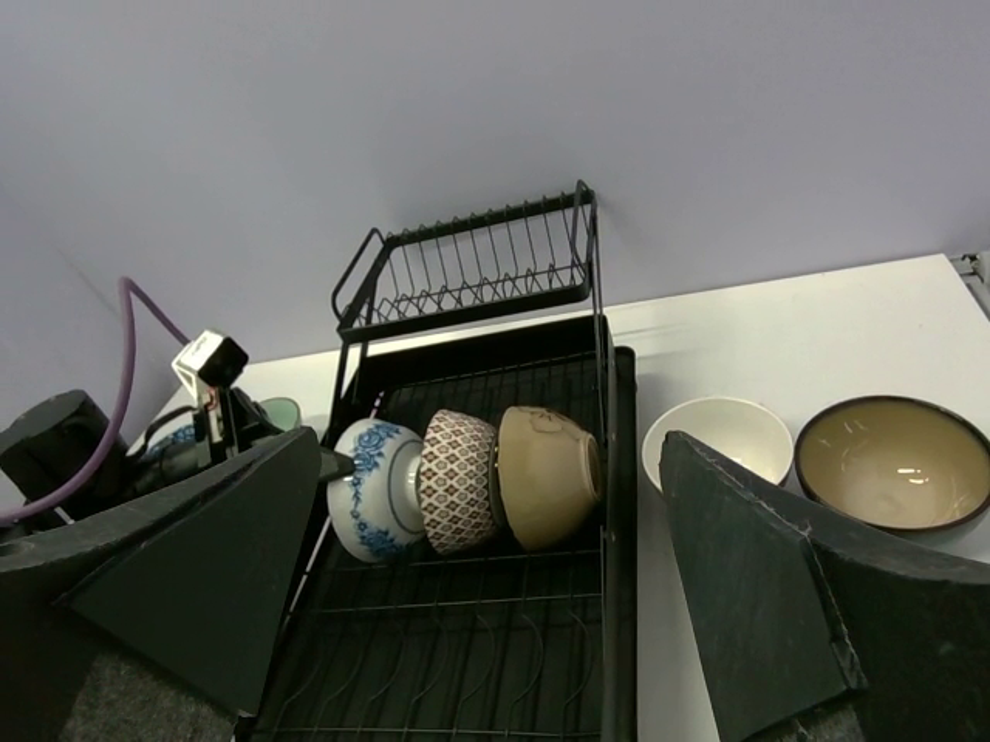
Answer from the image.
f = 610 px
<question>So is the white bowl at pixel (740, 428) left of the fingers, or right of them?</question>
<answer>Confirmed: right.</answer>
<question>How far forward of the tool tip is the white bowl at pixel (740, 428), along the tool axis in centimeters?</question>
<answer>About 21 cm, forward only.</answer>
